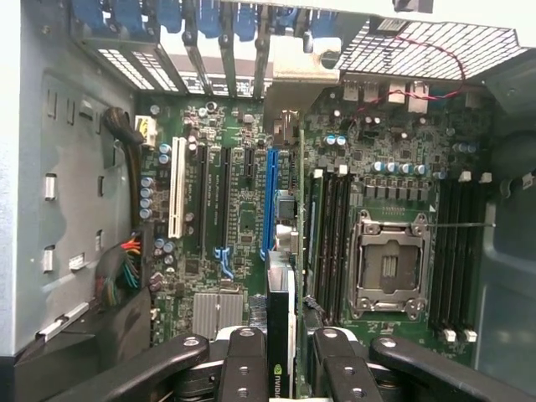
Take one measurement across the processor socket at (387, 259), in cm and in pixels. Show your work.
Physical span ~ 8.2 cm
Opposite edges: (385, 311), (390, 223)
Apparent span = sqrt((390 - 385)**2 + (311 - 223)**2) = 88 px
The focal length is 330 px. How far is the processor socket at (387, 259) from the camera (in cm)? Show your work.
Distance from the camera = focal length * physical span / apparent span = 330 * 8.2 / 88 = 30.7 cm
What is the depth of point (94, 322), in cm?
19.7
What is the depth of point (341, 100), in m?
0.293
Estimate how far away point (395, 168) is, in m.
0.303
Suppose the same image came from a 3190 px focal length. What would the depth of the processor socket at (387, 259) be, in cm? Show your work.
Distance from the camera = focal length * physical span / apparent span = 3190 * 8.2 / 88 = 297.2 cm
